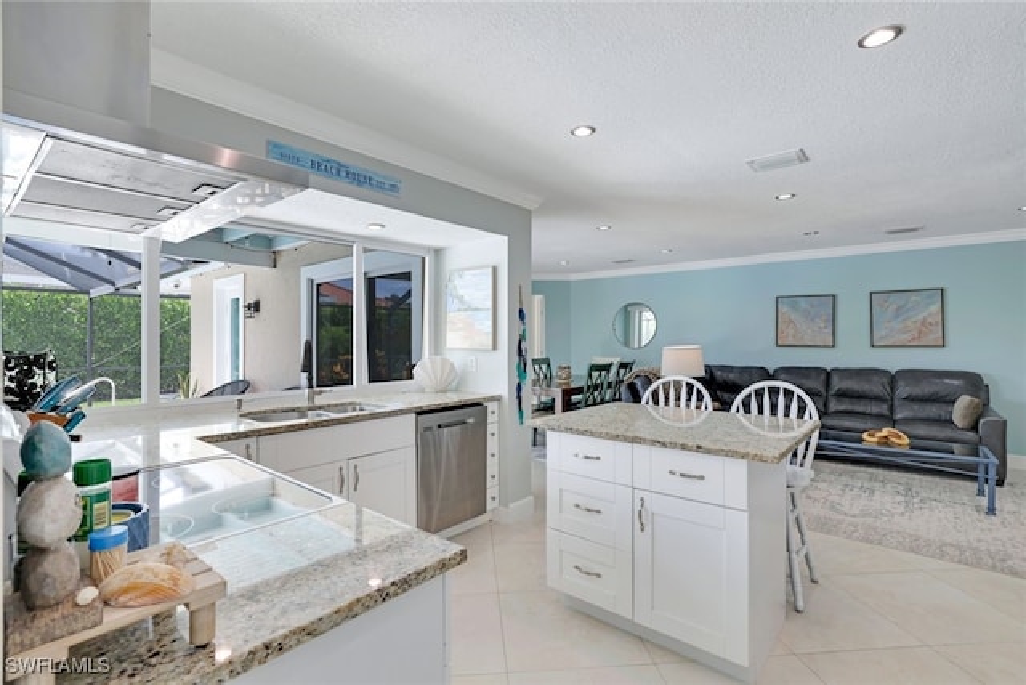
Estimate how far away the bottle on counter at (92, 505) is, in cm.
76.5
